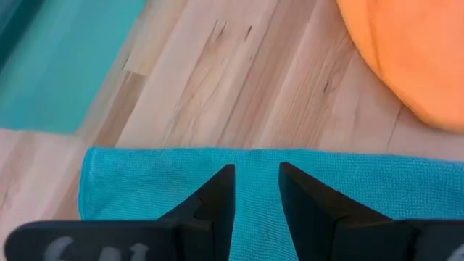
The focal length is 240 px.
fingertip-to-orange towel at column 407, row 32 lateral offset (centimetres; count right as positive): 12.0
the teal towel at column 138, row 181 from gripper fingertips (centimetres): 13.5
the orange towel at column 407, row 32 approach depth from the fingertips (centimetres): 9.5
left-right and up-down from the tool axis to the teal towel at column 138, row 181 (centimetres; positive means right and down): (-9.4, 5.4)
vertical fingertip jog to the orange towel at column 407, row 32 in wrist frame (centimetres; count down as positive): -6.7
